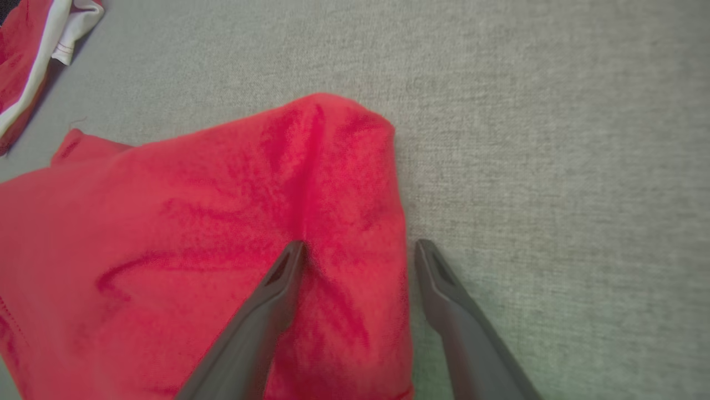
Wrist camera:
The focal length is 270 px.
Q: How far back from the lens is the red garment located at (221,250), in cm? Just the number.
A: 10.8
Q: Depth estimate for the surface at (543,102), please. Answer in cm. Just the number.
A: 9.0
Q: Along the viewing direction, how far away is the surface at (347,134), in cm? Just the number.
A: 9.8
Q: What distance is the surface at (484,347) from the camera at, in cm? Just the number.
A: 6.3
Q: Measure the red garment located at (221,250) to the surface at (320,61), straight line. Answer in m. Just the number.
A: 0.096
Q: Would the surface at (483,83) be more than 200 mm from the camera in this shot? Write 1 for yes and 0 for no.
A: 0
